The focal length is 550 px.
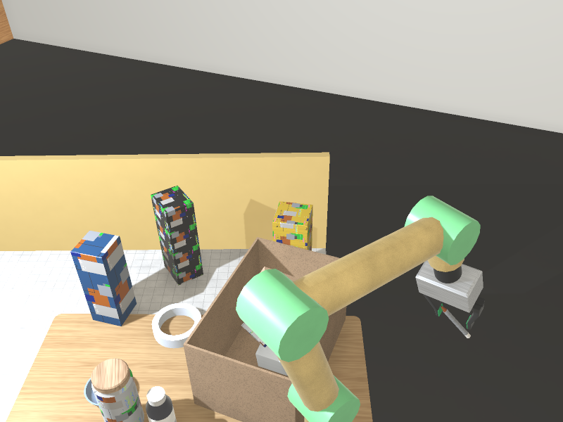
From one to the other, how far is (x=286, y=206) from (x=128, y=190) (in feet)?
1.500

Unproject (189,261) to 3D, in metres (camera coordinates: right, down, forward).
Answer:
(-0.209, 0.116, 1.247)

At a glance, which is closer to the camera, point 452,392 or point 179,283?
point 179,283

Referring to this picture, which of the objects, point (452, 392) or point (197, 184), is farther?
point (452, 392)

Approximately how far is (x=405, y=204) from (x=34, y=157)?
1.763 meters

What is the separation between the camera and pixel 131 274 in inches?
51.09

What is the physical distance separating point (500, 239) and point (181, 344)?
1.756 m

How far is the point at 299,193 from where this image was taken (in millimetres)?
1400

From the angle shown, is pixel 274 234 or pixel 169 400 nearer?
pixel 169 400

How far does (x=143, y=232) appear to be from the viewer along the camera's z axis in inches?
58.25

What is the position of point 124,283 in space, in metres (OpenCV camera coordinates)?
(-0.330, 0.152, 1.152)

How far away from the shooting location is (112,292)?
43.62 inches

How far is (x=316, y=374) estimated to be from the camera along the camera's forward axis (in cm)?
69.1

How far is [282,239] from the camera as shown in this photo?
45.75 inches

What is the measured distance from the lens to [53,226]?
146.9 centimetres

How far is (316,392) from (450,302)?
0.302m

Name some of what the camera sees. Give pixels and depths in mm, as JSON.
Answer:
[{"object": "jar", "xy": [116, 392], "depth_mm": 891}, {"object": "box", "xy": [104, 277], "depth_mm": 1083}]

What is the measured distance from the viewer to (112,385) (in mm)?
883
